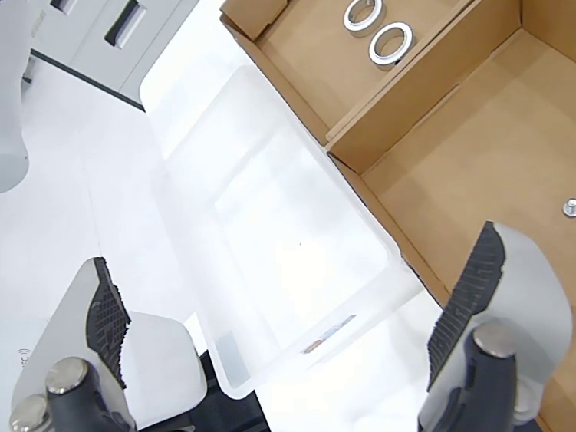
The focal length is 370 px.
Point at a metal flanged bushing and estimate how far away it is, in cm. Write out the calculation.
Pixel: (375, 47)
Opposite edges: (373, 63), (407, 24)
Size in pixels = sqrt((407 - 373)**2 + (63 - 24)**2) = 52 px
Physical size ~ 5.3 cm
Distance from the camera = focal length * physical size / size in pixels = 370 * 5.3 / 52 = 37.7 cm
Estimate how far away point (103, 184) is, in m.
2.374
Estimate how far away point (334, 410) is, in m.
0.362
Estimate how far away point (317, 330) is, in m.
0.310
